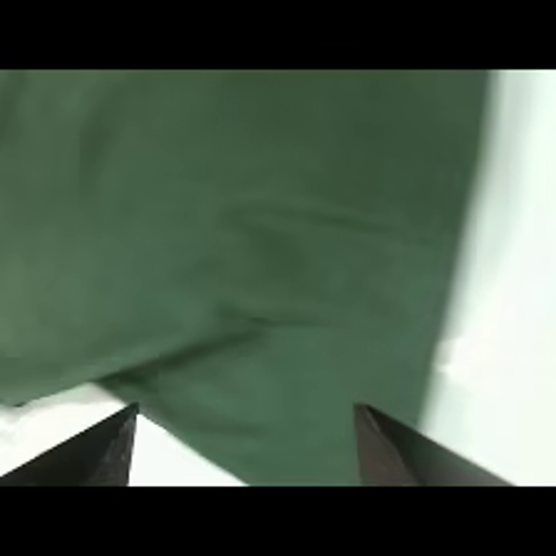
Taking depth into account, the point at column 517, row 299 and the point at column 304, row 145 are 4 inches apart.
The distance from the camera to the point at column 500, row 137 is 8 inches.
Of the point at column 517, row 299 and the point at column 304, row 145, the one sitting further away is the point at column 304, row 145.
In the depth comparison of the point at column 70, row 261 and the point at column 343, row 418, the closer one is the point at column 343, row 418.
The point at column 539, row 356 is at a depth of 8 inches.
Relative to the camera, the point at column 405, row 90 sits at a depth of 8 inches.
